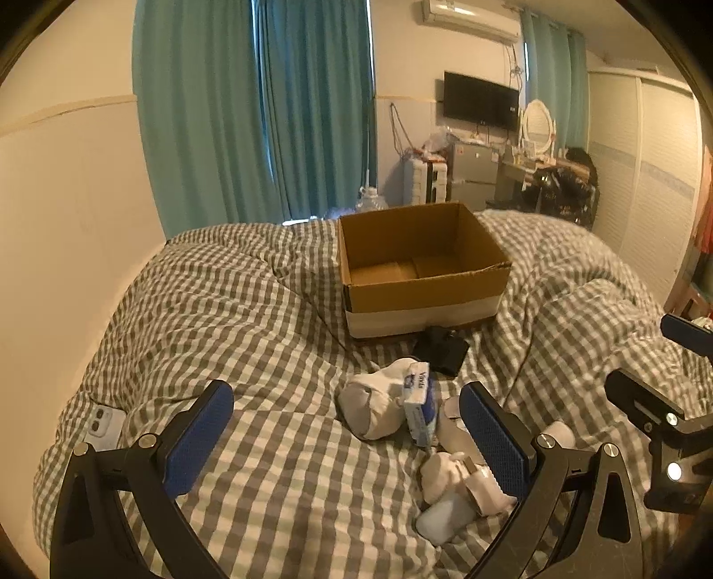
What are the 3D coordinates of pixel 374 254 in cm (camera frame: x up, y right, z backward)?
(8.3, 4.4, -47.0)

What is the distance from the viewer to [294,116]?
150.2 centimetres

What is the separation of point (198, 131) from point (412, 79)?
147.3 cm

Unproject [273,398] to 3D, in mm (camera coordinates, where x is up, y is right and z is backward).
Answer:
(-87, -68, -231)

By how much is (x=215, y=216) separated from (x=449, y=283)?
1.17 metres

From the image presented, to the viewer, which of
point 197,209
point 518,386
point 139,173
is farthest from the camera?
point 197,209

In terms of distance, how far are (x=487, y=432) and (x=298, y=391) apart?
0.20 m

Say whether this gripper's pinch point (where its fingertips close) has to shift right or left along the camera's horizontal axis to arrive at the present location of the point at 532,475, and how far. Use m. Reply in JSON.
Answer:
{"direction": "right", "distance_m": 0.051}

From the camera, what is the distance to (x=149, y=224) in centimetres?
62.5

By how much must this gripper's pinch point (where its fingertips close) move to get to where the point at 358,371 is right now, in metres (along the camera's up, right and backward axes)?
(-0.044, 0.011, -0.176)

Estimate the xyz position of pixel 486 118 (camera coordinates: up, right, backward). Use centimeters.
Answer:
(136.4, 101.8, -148.6)

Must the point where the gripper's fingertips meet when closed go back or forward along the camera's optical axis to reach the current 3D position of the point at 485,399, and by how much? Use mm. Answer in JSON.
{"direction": "back", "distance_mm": 44}

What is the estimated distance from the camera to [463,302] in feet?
1.02

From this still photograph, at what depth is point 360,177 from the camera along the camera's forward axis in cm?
185.4

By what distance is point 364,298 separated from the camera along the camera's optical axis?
30.4 centimetres

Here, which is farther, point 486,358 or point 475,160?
point 475,160

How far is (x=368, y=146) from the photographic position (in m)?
1.71

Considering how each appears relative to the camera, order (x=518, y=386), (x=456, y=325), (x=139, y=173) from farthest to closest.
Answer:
(x=139, y=173) → (x=456, y=325) → (x=518, y=386)

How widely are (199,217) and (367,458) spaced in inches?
45.43

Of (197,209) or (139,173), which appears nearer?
(139,173)

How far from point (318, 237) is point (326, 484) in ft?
1.76

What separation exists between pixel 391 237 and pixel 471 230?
0.14 meters

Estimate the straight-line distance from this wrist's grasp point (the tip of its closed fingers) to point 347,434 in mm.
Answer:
119

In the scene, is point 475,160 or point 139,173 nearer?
point 139,173

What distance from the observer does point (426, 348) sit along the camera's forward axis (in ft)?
1.01

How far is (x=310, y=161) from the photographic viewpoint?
1.77m

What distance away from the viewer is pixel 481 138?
1.61m
